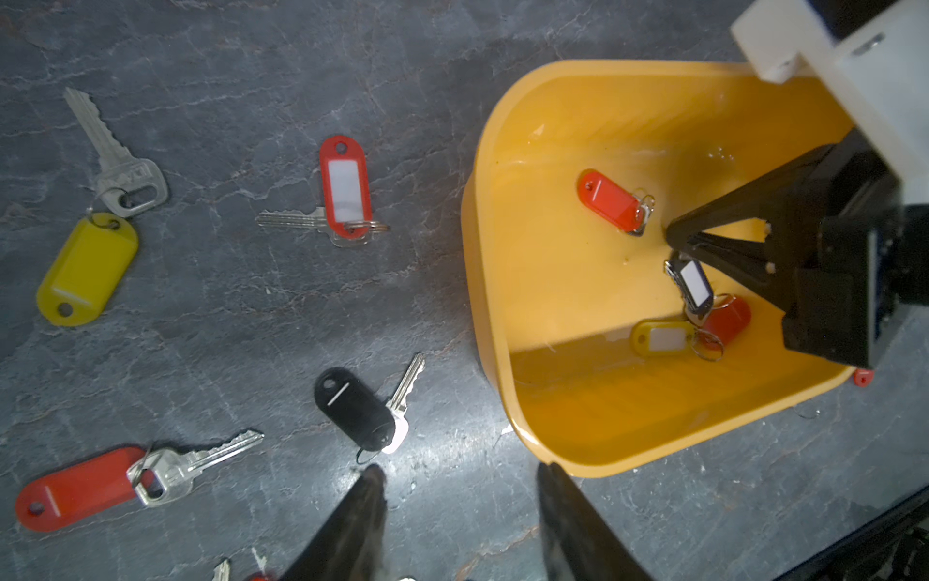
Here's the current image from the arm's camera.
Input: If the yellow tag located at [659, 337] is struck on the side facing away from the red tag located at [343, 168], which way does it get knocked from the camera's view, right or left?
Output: left
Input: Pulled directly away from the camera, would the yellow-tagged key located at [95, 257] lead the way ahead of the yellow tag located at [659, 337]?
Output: no
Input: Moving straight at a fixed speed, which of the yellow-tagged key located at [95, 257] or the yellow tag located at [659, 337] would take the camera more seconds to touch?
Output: the yellow tag
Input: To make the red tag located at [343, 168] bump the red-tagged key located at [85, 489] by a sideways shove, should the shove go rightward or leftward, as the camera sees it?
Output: leftward
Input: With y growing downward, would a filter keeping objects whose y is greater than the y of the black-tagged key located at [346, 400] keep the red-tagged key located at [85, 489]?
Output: yes
